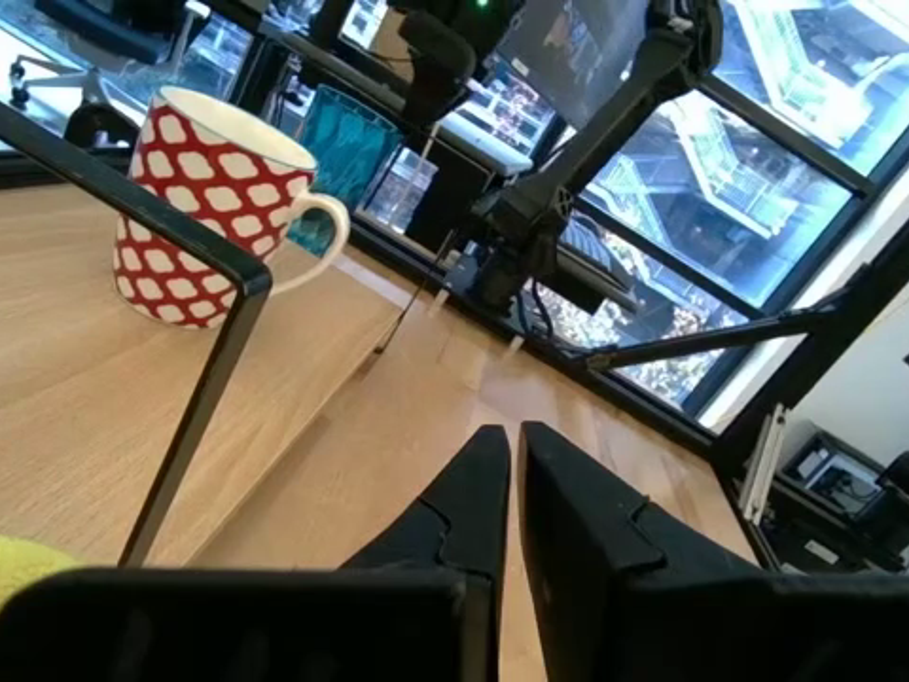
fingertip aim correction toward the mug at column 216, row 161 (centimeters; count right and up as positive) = (-11.5, 4.0)
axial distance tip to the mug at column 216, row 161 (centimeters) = 18.1
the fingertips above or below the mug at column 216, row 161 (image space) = below
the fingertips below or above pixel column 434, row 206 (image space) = below
